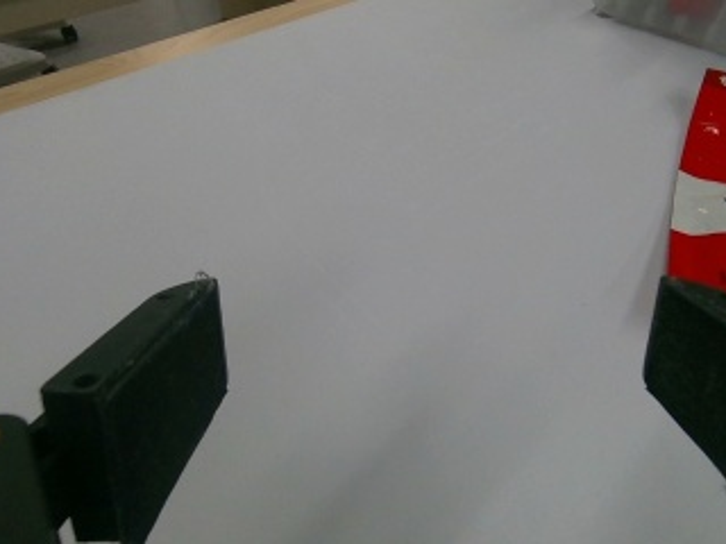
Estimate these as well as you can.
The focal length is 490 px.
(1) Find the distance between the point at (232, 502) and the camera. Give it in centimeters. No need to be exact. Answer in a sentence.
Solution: The estimated depth of the point at (232, 502) from the camera is 15 cm.
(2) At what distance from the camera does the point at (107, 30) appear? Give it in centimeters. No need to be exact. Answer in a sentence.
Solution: Seen from the camera, the point at (107, 30) lies at a depth of 188 cm.
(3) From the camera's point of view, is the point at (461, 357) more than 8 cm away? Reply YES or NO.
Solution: YES
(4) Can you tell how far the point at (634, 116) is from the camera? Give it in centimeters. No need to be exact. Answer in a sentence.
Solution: The point at (634, 116) sits 31 cm from the camera.
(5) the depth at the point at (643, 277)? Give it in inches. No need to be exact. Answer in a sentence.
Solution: The distance from the camera to the point at (643, 277) is 8 in.
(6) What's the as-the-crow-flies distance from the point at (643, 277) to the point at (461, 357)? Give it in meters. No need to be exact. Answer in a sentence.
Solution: The 3D distance between the point at (643, 277) and the point at (461, 357) comes to 0.10 m.
